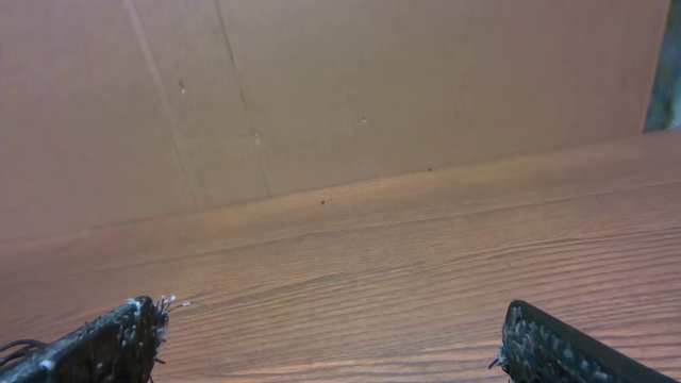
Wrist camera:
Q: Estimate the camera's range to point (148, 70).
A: 22.5 inches.
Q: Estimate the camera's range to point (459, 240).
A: 16.4 inches.
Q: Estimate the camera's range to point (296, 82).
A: 22.5 inches.
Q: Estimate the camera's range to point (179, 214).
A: 26.3 inches.
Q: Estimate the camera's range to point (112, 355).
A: 2.9 inches.
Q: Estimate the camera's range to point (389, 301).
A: 13.8 inches.
